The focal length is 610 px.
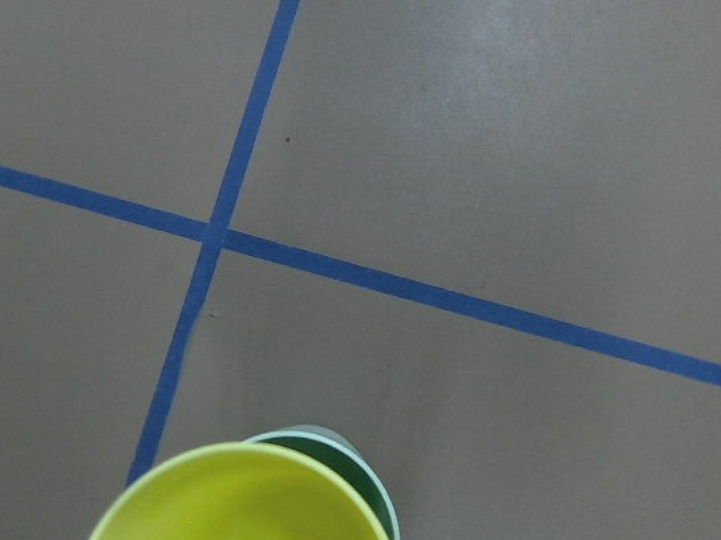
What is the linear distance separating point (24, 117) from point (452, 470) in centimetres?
27.8

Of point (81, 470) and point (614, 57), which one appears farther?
point (614, 57)

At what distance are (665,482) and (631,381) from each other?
4.9 cm

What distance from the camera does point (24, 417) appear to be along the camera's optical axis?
0.29 metres

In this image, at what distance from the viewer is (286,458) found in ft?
0.59

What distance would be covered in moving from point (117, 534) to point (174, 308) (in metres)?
0.14

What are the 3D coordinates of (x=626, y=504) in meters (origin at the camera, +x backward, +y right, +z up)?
(-0.297, 0.126, -0.111)

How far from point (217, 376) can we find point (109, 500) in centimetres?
7.7

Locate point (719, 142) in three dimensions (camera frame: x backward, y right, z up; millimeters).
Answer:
(-313, 181, 64)

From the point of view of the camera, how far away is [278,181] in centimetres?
30.7

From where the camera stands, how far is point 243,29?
0.31 metres

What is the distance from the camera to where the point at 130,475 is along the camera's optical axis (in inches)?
11.53

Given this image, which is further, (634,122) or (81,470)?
(634,122)

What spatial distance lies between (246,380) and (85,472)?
0.290 feet

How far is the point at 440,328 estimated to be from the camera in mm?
303

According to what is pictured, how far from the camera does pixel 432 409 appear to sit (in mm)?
299

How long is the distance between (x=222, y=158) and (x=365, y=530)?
0.20m

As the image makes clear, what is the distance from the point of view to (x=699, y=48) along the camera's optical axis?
31.7 cm

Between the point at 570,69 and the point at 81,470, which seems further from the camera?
the point at 570,69

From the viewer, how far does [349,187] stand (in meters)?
0.31

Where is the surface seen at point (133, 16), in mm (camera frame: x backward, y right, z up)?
(-314, -119, 133)
